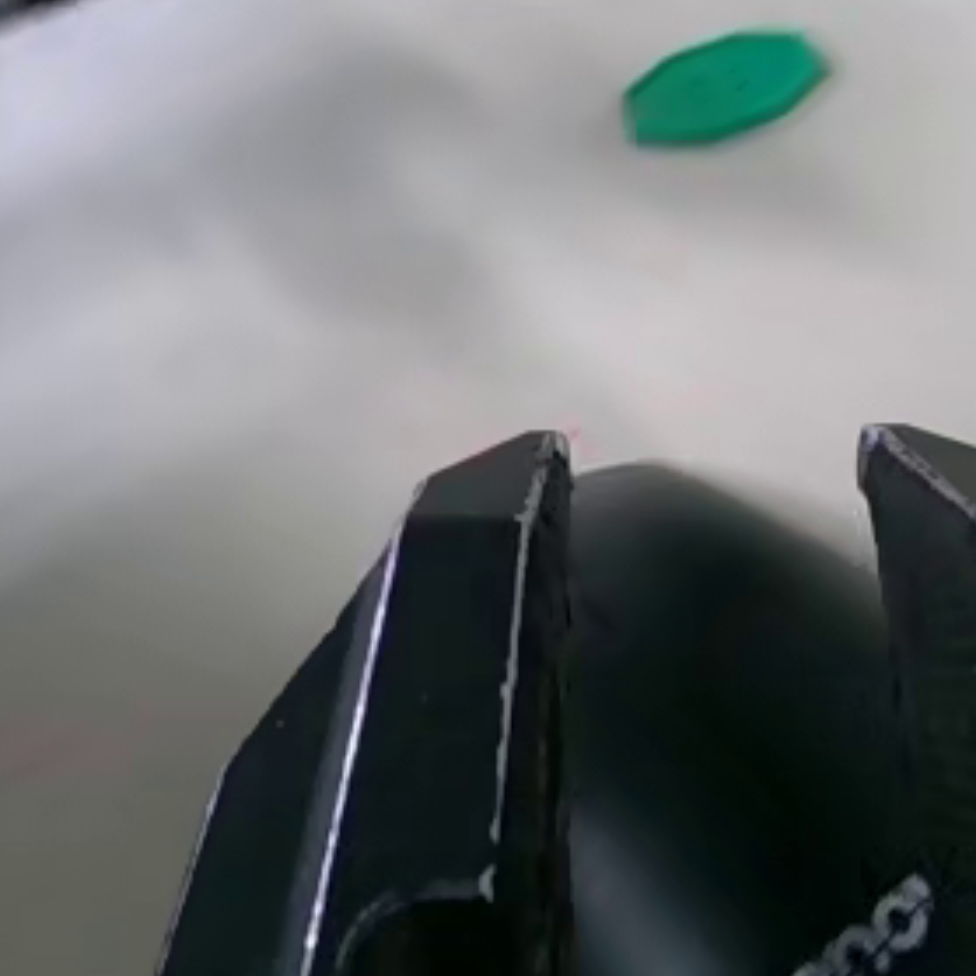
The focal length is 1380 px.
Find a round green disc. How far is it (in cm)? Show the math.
Pixel: (725, 85)
Endpoints: (626, 121), (819, 56)
Size in the image = √((819 − 626)² + (121 − 56)²) = 204 px
True size ≈ 5.1 cm
Distance = focal length × true size / size in the image = 1380 × 5.1 / 204 = 34.5 cm
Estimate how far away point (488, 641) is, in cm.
6.8
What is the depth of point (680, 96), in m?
0.359
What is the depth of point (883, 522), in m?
0.096
